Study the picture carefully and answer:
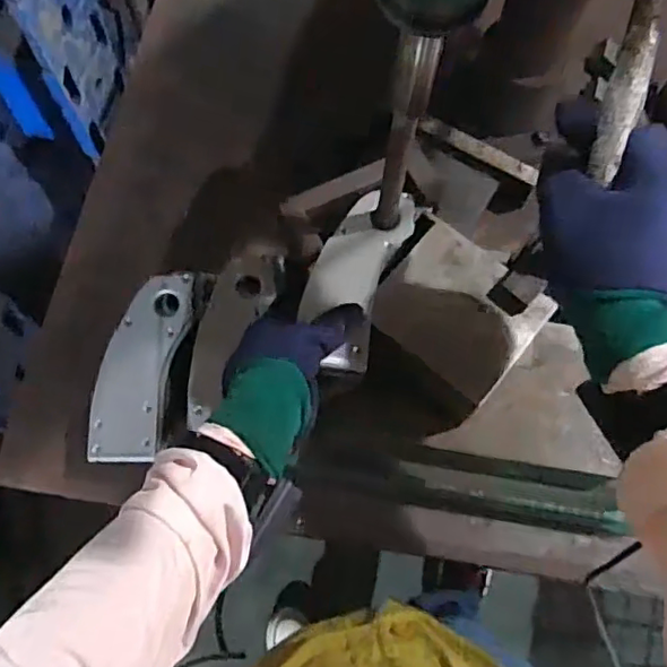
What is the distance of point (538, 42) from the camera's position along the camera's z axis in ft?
1.995

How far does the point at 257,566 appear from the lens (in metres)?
1.160

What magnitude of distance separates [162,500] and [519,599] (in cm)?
102.2

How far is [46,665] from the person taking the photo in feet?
1.074

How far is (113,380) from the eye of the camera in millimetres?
589

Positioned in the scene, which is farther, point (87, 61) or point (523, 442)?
point (87, 61)

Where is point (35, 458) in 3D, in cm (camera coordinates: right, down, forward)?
(-28.7, 12.0, 62.8)

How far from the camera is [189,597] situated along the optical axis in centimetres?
39.8

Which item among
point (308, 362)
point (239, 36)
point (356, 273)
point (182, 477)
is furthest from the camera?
point (239, 36)

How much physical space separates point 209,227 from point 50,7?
357 mm

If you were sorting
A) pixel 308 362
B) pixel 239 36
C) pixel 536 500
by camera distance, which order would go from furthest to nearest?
pixel 239 36, pixel 536 500, pixel 308 362

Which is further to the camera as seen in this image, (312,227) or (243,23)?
(243,23)

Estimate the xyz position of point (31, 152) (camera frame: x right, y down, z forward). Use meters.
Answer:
(-0.472, -0.283, 1.009)

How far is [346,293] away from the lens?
1.773 feet

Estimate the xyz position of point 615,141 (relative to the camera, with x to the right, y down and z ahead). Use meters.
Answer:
(0.152, -0.104, 0.348)

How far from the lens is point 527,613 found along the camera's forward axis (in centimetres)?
122.5

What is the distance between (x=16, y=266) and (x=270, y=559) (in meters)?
0.666

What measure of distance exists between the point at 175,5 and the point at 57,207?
0.433 m

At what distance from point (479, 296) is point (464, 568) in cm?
87.1

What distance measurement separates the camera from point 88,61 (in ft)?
2.990

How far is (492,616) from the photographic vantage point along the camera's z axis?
1.225 metres

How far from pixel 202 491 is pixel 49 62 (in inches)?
26.73

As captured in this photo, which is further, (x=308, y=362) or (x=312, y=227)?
(x=312, y=227)
